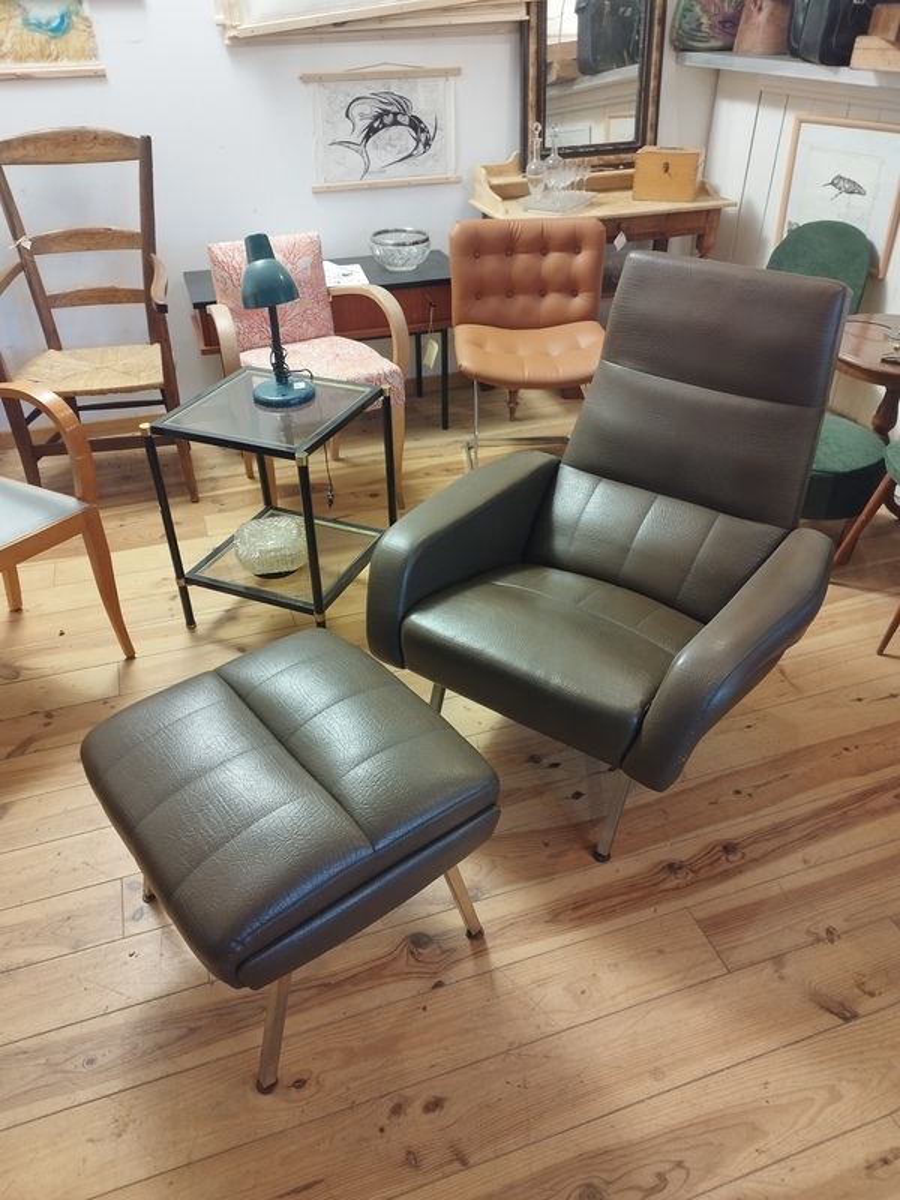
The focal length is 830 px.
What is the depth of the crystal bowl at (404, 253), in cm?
313.2
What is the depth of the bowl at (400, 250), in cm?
313.2
